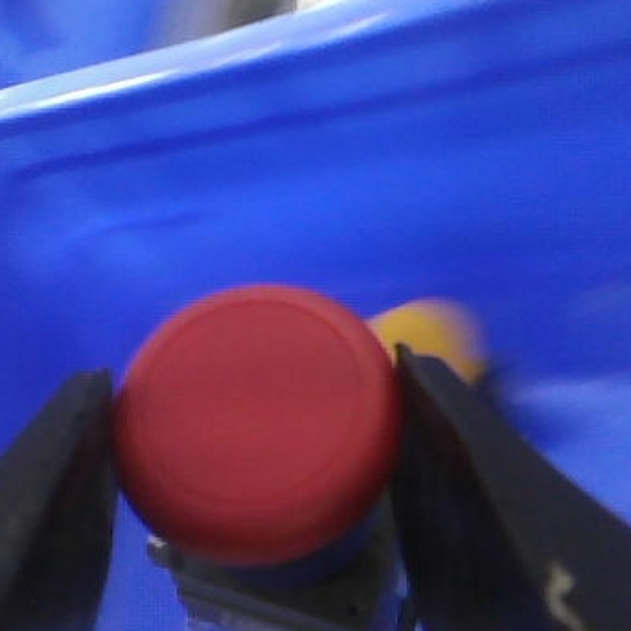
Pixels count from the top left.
Input: If the blue crate @ <567, 137> swapped spots with whatever lies at the centre of the frame, would the centre item head left or right?
Output: right
Input: A person stands in front of the camera, facing it. Which of their hands, left or right, is farther from the blue crate @ <567, 137>?
Output: right
